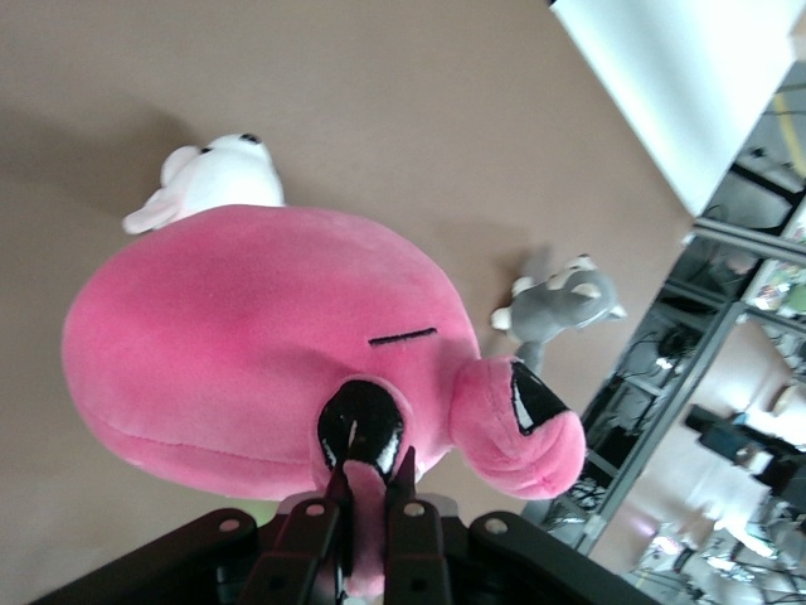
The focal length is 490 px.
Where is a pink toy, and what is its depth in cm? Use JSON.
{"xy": [291, 366], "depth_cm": 16.7}
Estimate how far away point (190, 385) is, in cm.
16.4
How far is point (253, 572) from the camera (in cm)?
9.0
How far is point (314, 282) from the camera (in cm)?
17.6
